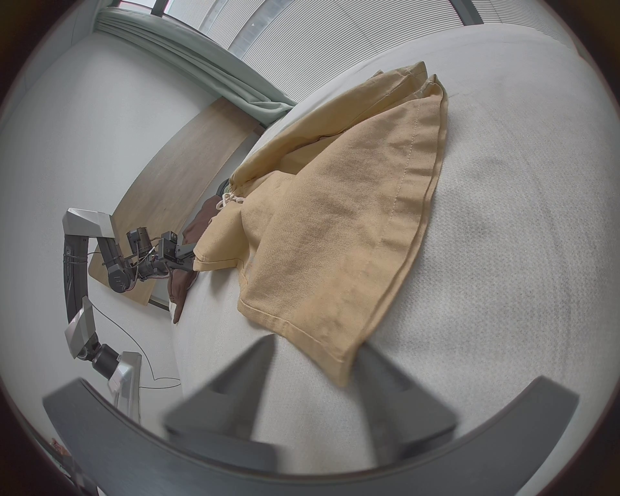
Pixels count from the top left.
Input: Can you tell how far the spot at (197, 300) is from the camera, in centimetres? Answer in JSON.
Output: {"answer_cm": 30.5}
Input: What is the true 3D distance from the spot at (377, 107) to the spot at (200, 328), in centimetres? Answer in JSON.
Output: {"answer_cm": 38.8}
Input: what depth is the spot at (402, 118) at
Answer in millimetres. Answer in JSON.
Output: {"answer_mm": 102}
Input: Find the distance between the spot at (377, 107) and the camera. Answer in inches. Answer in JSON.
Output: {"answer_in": 5.3}
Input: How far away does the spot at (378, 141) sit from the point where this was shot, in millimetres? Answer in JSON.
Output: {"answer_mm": 112}
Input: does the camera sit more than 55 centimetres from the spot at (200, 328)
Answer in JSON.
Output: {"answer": false}
